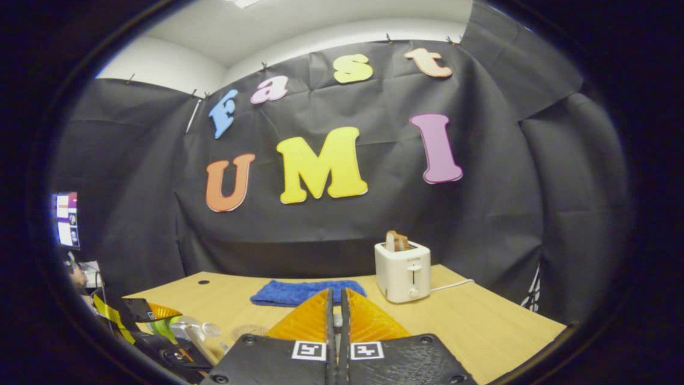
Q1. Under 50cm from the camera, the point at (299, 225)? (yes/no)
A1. No

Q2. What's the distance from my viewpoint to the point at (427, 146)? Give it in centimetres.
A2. Approx. 62.8cm

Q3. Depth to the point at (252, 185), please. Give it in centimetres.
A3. Approx. 79.4cm

